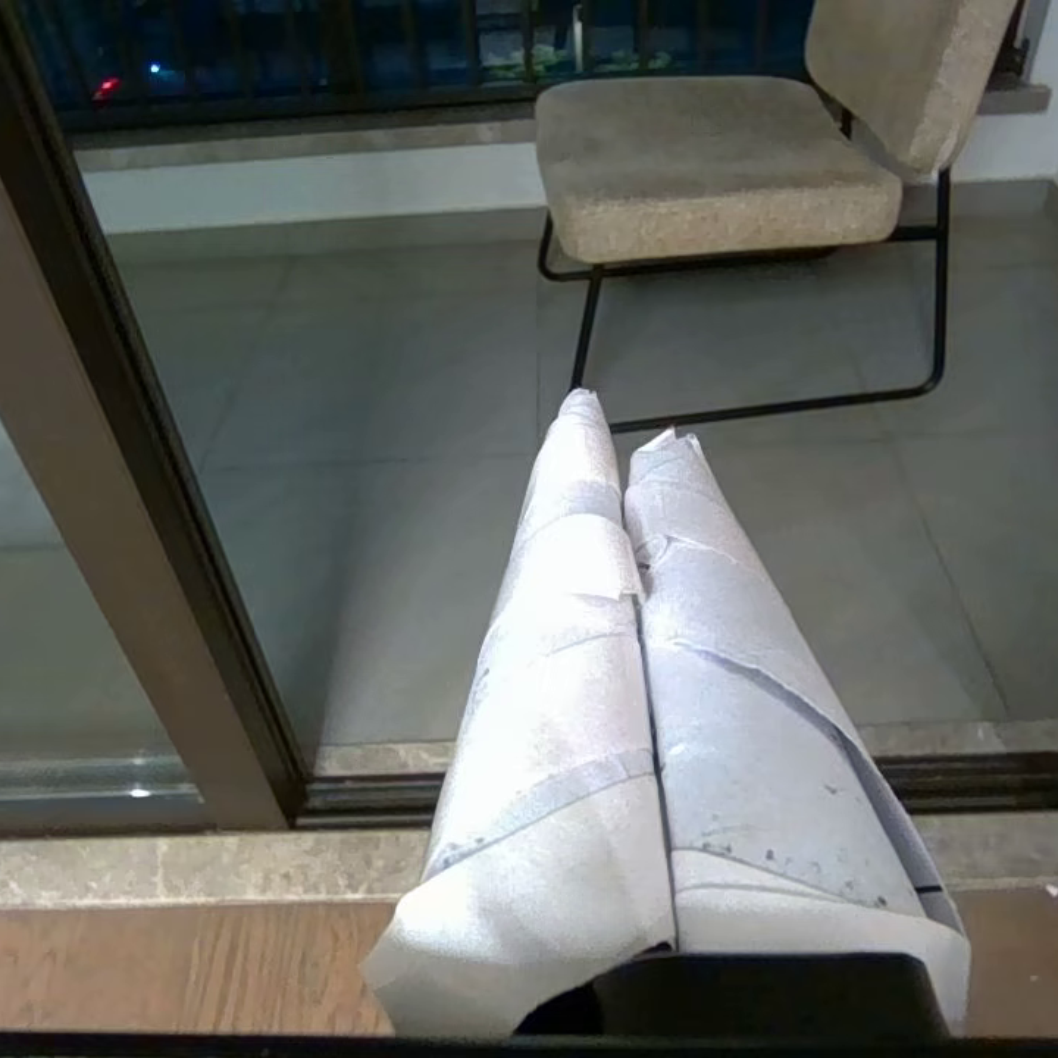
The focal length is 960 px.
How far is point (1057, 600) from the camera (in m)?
1.35
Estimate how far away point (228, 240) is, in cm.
226.2
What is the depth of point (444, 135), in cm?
213.0
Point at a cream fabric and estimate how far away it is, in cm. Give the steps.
Pixel: (695, 166)
Opposite edges: (542, 176), (861, 151)
Apparent size = √((861 − 542)² + (176 − 151)²) = 320 px
True size ≈ 52.4 cm
Distance = focal length × true size / apparent size = 960 × 52.4 / 320 = 157.2 cm
